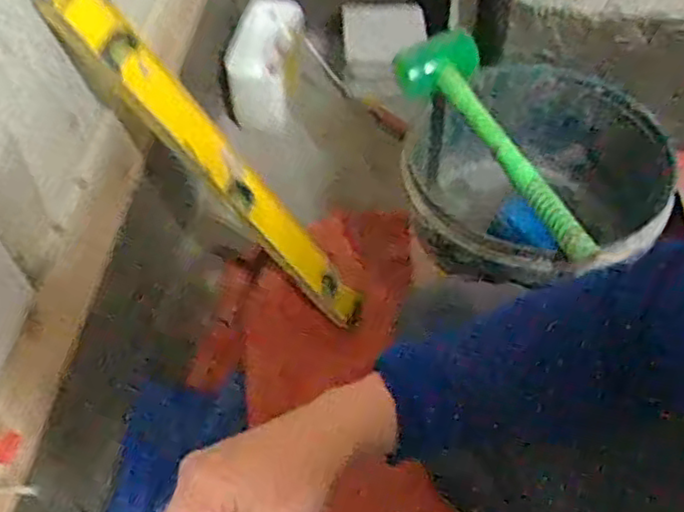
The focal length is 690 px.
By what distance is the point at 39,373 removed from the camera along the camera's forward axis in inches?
25.31

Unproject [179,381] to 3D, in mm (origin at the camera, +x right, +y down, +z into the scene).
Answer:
(-231, 179, 983)

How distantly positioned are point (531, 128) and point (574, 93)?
0.249ft

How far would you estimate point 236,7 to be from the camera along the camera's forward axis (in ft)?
4.595

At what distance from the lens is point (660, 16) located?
1021 mm

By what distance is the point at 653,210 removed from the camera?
102.9 centimetres

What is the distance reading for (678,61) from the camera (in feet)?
3.464

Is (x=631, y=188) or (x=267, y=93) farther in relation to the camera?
(x=267, y=93)

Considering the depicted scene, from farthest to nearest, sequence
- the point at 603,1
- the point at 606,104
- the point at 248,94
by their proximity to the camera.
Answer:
the point at 248,94 > the point at 603,1 > the point at 606,104

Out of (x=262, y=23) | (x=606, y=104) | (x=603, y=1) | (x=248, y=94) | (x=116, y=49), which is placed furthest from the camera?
(x=262, y=23)

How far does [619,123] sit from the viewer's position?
0.928m

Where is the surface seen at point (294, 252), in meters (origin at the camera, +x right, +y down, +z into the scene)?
(-0.064, -0.005, 0.930)

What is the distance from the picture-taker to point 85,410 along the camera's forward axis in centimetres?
90.1

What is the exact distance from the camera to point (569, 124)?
94.5 cm

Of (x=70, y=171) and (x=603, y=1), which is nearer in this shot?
(x=70, y=171)

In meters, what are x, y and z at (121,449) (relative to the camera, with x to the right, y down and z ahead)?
(-0.287, 0.252, 0.898)

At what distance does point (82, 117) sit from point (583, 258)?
1.806 feet

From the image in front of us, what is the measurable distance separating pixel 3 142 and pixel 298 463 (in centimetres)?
39.0

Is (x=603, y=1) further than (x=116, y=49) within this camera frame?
Yes

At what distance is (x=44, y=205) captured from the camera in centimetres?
65.8

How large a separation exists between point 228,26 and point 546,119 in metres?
0.778

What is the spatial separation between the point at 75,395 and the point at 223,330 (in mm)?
226

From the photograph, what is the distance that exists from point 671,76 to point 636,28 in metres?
0.104
